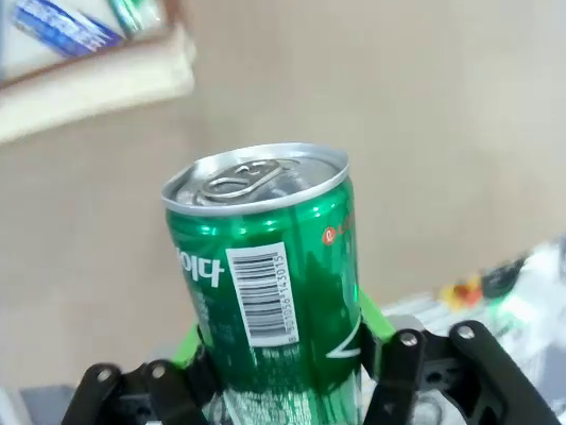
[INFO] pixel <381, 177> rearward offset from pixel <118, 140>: 78 mm
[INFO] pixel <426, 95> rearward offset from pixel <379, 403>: 391 mm
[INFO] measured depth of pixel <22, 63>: 357 mm
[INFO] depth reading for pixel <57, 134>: 386 mm
